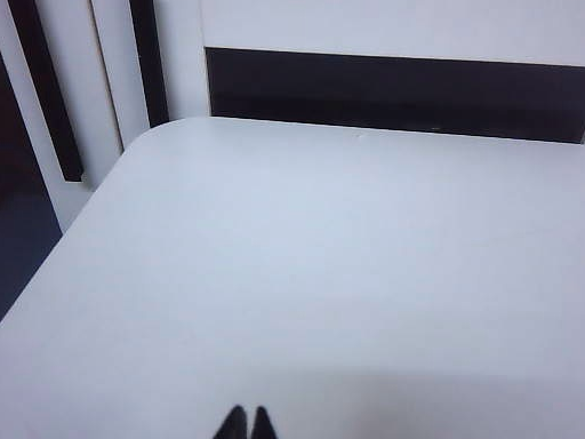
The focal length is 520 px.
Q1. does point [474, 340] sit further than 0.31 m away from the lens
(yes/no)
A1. No

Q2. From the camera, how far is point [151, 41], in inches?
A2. I'd say 12.9 in.

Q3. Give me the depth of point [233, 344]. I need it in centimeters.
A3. Point [233, 344] sits about 20.4 cm away.

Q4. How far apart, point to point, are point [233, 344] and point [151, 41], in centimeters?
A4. Around 21.4 cm, point to point.

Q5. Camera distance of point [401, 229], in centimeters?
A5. Around 26.3 cm.

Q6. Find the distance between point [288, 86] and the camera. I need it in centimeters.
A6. Somewhere near 35.0 cm.

